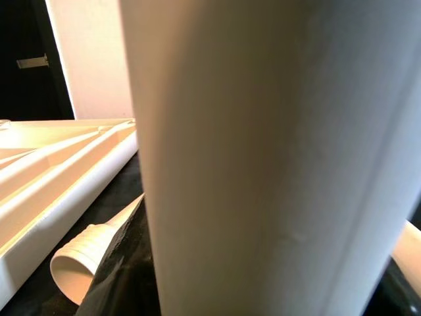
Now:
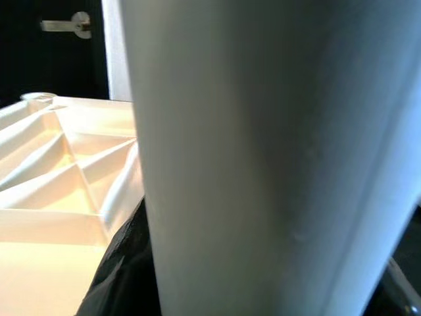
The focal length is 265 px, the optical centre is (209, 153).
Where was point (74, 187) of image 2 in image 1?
out of view
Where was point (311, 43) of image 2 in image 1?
out of view
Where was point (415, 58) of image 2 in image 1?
out of view
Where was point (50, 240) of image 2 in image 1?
out of view
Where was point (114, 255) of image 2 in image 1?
on the gripper
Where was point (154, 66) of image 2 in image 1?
out of view
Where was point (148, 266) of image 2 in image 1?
on the gripper
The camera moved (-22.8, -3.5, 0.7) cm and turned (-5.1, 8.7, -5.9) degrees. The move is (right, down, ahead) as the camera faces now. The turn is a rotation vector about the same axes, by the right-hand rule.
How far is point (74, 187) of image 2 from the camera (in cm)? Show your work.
In image 1: out of view, so can't triangulate
Depth by eye ~ 27.3 cm
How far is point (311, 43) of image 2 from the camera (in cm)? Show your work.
In image 1: out of view, so can't triangulate
Depth by eye ~ 4.0 cm
